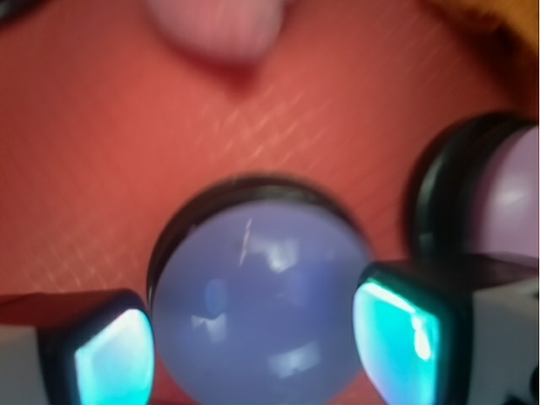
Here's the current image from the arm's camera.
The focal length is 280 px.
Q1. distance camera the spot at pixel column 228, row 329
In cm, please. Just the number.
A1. 7.7

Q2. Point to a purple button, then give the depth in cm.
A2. column 258, row 305, 7.7 cm

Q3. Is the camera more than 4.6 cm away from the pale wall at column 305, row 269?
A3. not found

